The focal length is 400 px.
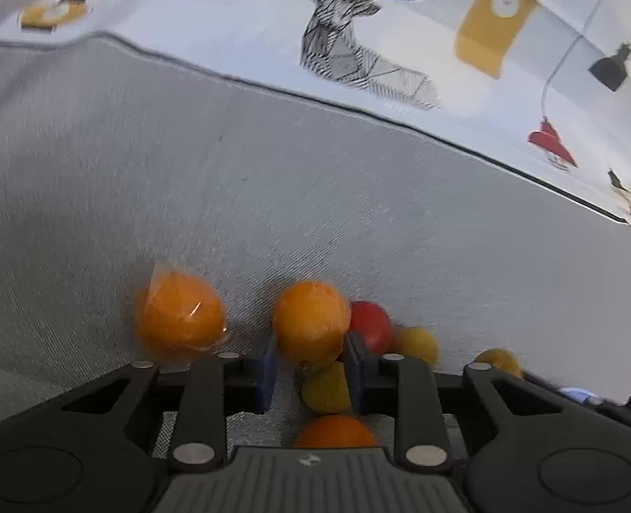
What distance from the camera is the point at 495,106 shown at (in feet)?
1.100

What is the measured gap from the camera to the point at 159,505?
0.155ft

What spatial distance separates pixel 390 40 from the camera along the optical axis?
0.311 m

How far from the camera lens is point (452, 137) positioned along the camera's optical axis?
0.957ft

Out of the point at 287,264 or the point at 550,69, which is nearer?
the point at 287,264

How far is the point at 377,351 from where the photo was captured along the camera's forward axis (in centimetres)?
18.7

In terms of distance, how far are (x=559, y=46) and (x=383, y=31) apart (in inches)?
8.07

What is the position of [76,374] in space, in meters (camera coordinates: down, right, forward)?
(0.053, -0.105, 0.146)

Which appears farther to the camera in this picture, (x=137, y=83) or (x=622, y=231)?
(x=622, y=231)

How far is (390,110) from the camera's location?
279mm

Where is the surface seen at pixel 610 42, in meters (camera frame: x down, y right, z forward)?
(-0.236, 0.333, 0.303)

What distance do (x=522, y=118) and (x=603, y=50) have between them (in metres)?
0.150

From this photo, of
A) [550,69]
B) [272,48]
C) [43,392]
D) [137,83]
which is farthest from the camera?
[550,69]

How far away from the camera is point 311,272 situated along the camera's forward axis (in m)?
0.209

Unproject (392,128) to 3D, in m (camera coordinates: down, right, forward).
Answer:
(-0.092, 0.055, 0.271)

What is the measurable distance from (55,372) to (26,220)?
0.077m

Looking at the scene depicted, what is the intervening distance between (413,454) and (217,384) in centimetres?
4.9

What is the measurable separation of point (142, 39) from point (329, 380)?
0.776ft

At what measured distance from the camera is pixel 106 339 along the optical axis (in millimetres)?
158

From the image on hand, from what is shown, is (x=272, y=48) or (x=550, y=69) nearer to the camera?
(x=272, y=48)

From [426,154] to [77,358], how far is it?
254mm

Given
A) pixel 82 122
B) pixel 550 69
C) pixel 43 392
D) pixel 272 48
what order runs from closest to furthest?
1. pixel 43 392
2. pixel 82 122
3. pixel 272 48
4. pixel 550 69

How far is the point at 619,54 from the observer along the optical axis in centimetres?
31.0
